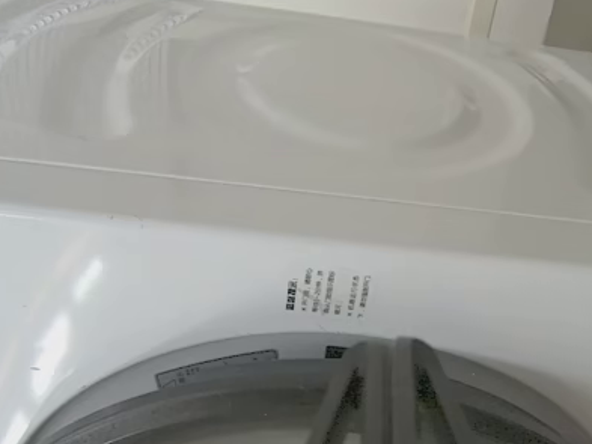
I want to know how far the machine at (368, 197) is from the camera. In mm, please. 449 millimeters from the camera.
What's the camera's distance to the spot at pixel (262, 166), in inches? It's 18.6 inches away.
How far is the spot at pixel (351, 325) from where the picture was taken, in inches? The camera is 16.9 inches from the spot at pixel (351, 325).
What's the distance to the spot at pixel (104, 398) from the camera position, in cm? Approximately 43.4 centimeters.
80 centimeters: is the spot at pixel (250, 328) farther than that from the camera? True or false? False.
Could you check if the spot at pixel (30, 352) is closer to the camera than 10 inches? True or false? False.
